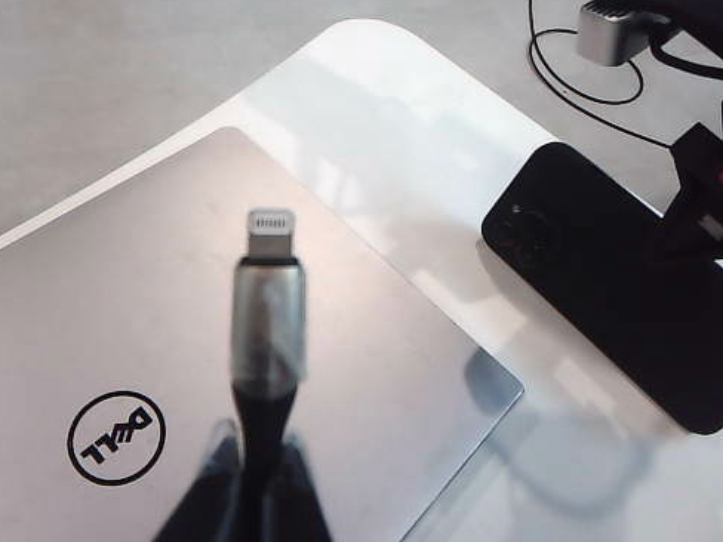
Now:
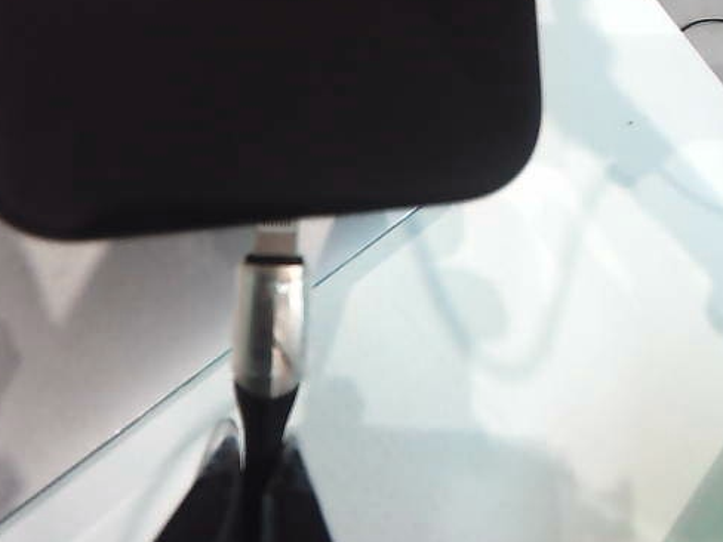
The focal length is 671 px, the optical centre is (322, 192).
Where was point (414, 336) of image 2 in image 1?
out of view
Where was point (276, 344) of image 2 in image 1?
moved
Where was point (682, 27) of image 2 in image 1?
out of view
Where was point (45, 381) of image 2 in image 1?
out of view
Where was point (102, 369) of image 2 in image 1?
out of view
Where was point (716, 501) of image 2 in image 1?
out of view
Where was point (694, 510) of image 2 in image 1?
out of view
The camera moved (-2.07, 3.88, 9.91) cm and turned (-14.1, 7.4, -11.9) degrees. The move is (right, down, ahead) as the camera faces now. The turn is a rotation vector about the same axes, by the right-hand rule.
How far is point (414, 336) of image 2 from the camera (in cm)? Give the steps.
Match in image 1: out of view, so can't triangulate
Depth by eye ≈ 24.3 cm
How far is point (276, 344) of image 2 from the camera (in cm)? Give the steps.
Match in image 1: it moved, so can't triangulate
Depth by eye ≈ 9.3 cm
